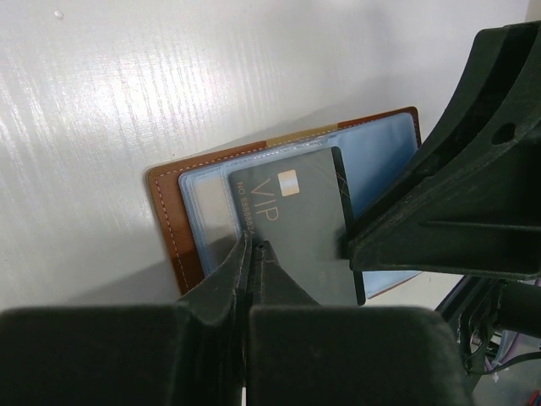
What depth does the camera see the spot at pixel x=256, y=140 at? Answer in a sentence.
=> The camera is 16.6 centimetres from the spot at pixel x=256, y=140.
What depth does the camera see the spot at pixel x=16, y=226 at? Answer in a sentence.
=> The camera is 10.6 centimetres from the spot at pixel x=16, y=226.
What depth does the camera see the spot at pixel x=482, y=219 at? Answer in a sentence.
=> The camera is 13.8 centimetres from the spot at pixel x=482, y=219.
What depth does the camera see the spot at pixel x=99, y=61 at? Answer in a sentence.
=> The camera is 11.8 centimetres from the spot at pixel x=99, y=61.
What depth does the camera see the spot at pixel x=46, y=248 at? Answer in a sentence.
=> The camera is 11.1 centimetres from the spot at pixel x=46, y=248.
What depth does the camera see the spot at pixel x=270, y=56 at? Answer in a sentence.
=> The camera is 16.8 centimetres from the spot at pixel x=270, y=56.
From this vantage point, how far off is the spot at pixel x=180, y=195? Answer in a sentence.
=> Its depth is about 13.9 centimetres.
